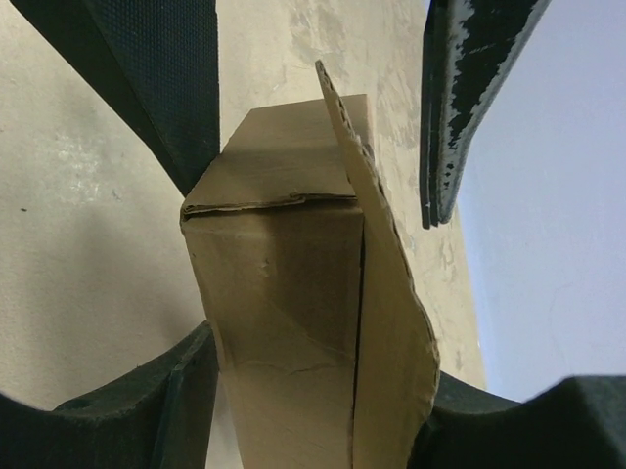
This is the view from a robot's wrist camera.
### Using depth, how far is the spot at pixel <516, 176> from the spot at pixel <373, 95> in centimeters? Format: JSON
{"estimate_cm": 24.4}

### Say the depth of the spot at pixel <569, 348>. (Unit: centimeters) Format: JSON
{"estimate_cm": 53.4}

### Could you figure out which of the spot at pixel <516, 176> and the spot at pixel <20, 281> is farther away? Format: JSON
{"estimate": "spot at pixel <516, 176>"}

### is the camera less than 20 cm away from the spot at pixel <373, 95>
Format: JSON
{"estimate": false}

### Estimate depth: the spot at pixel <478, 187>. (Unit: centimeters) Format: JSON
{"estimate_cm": 60.0}

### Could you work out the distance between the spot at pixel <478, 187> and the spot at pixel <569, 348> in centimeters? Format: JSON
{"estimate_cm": 23.3}

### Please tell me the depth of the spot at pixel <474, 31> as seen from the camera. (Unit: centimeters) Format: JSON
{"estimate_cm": 7.8}

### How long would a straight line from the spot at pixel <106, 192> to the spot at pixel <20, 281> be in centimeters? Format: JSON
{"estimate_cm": 6.2}

